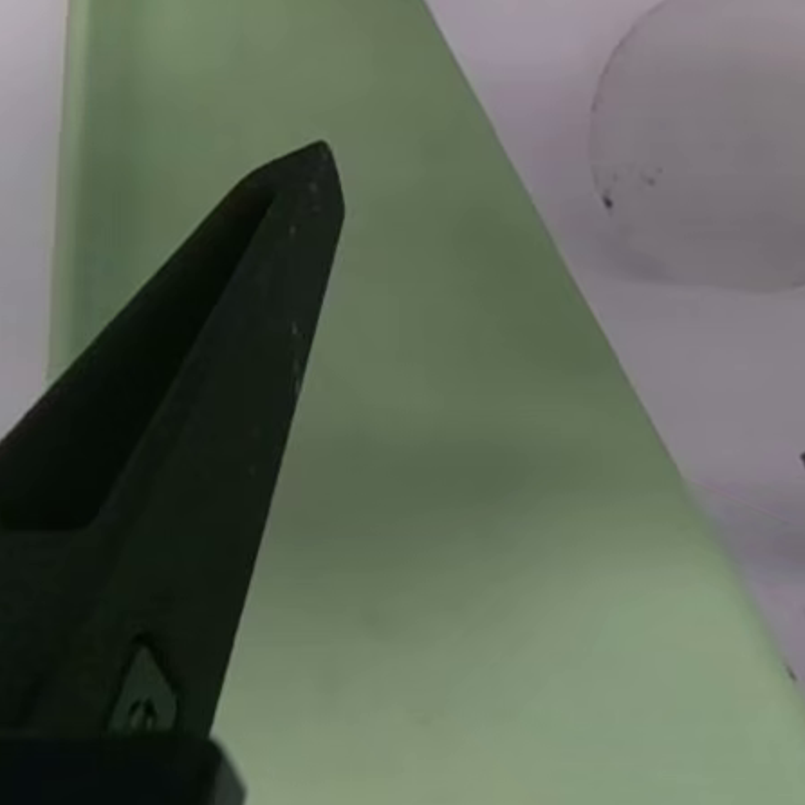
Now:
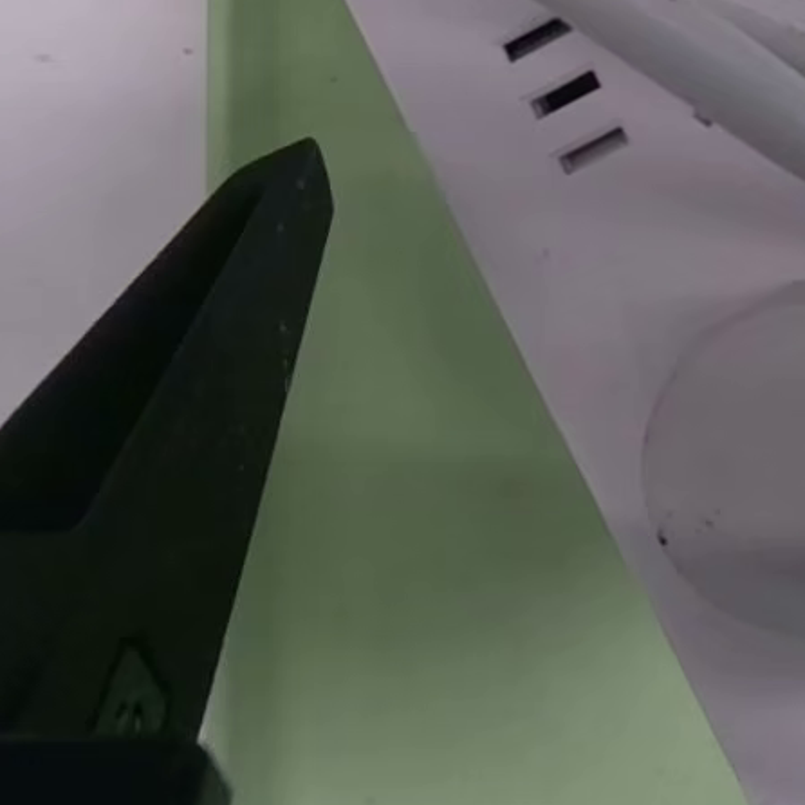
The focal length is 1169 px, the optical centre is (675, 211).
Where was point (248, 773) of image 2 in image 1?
hidden
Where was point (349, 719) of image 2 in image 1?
hidden
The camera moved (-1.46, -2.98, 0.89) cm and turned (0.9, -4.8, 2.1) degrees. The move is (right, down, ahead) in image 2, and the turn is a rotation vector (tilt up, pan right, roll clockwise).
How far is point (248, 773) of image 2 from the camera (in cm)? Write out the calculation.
Match in image 1: hidden, so can't triangulate
Depth ~ 16.5 cm
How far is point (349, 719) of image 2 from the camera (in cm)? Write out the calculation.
Match in image 1: hidden, so can't triangulate
Depth ~ 16.3 cm
